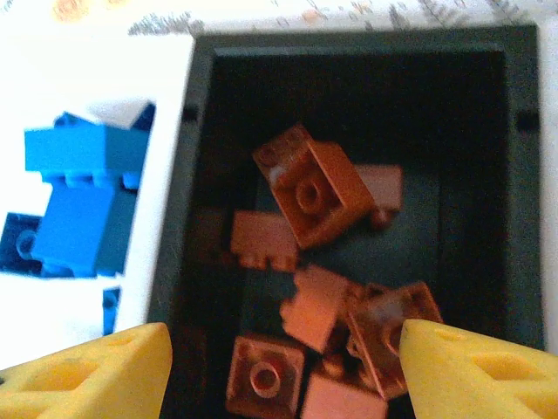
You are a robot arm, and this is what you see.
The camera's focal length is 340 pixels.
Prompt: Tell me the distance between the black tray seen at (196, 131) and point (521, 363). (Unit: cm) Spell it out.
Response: eleven centimetres

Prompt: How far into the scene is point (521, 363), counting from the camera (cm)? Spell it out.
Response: seven centimetres

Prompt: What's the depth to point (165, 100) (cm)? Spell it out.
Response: thirteen centimetres

